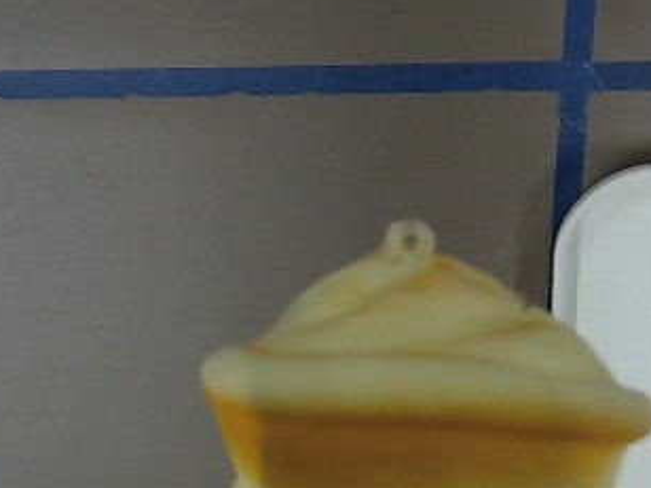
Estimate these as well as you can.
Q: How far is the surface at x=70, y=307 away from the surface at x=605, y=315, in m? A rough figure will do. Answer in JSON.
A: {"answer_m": 0.20}
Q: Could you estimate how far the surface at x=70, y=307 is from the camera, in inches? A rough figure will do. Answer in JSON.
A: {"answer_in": 15}
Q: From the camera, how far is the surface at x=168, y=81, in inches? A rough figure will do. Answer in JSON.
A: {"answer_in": 13}
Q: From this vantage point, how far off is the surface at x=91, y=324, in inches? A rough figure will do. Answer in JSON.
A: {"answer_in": 15}
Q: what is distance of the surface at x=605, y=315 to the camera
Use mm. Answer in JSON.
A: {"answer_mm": 361}
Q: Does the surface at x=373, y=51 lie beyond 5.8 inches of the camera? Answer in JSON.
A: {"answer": true}
